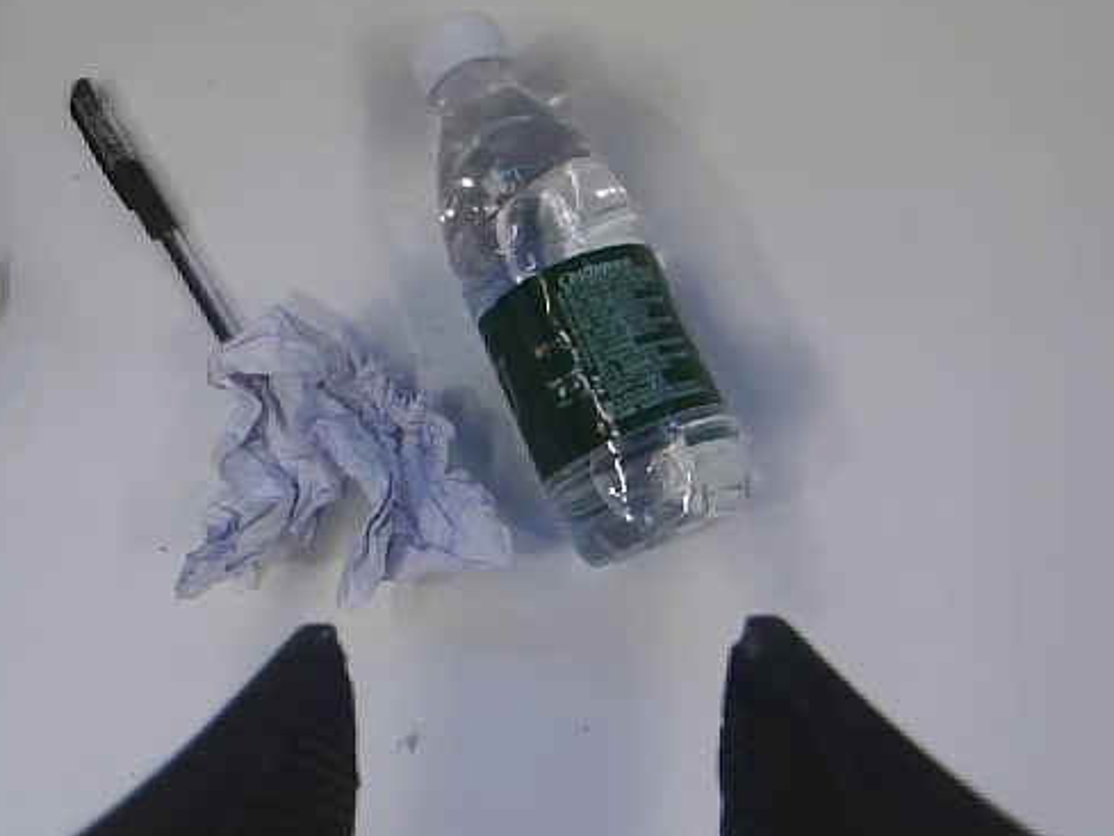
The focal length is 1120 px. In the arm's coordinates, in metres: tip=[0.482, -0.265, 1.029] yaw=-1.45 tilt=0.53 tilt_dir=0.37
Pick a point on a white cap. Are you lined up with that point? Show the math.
White cap: at (461, 39)
Going straight down, the gripper lands at: (618, 565)
Error right in the picture ≈ -0.047 m
Error up in the picture ≈ 0.165 m
Picture right, in the arm's axes = (cos(yaw), sin(yaw)) = (cos(-1.45), sin(-1.45)) = (0.121, -0.993)
Picture up, in the arm's axes = (-sin(yaw), cos(yaw)) = (0.993, 0.121)
Move = error right × picture right + error up × picture up = -0.047 × (0.121, -0.993) + 0.165 × (0.993, 0.121) = (0.158, 0.067) m
New position = tip + move = (0.482, -0.265) + (0.158, 0.067) = (0.640, -0.198) m
Length of the move = √(0.158² + 0.067²) = 0.172 m
Lined up (within 0.02 m)? 0.172 ≥ 0.02, so no
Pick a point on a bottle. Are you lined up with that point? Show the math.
Bottle: at (634, 440)
Going straight down, the gripper lands at: (618, 565)
Error right in the picture ≈ 0.006 m
Error up in the picture ≈ 0.035 m
Picture right, in the arm's axes = (cos(yaw), sin(yaw)) = (cos(-1.45), sin(-1.45)) = (0.121, -0.993)
Picture up, in the arm's axes = (-sin(yaw), cos(yaw)) = (0.993, 0.121)
Move = error right × picture right + error up × picture up = 0.006 × (0.121, -0.993) + 0.035 × (0.993, 0.121) = (0.035, -0.002) m
New position = tip + move = (0.482, -0.265) + (0.035, -0.002) = (0.517, -0.267) m
Length of the move = √(0.035² + (-0.002)²) = 0.035 m
Lined up (within 0.02 m)? 0.035 ≥ 0.02, so no
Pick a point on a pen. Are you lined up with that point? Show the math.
Pen: at (108, 142)
Going straight down, the gripper lands at: (618, 565)
Error right in the picture ≈ -0.182 m
Error up in the picture ≈ 0.149 m
Picture right, in the arm's axes = (cos(yaw), sin(yaw)) = (cos(-1.45), sin(-1.45)) = (0.121, -0.993)
Picture up, in the arm's axes = (-sin(yaw), cos(yaw)) = (0.993, 0.121)
Move = error right × picture right + error up × picture up = -0.182 × (0.121, -0.993) + 0.149 × (0.993, 0.121) = (0.126, 0.199) m
New position = tip + move = (0.482, -0.265) + (0.126, 0.199) = (0.608, -0.066) m
Length of the move = √(0.126² + 0.199²) = 0.236 m
Lined up (within 0.02 m)? 0.236 ≥ 0.02, so no
